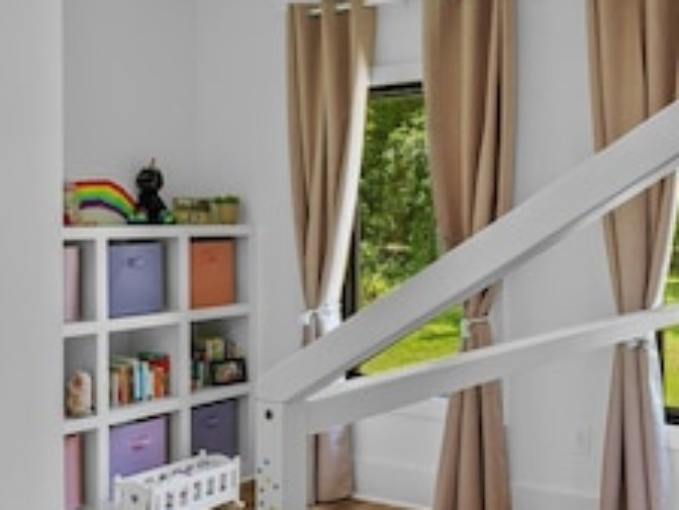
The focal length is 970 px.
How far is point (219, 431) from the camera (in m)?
4.592
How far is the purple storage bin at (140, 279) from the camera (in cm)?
415.6
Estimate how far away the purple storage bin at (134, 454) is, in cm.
416.8
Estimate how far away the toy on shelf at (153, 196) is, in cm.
445.3
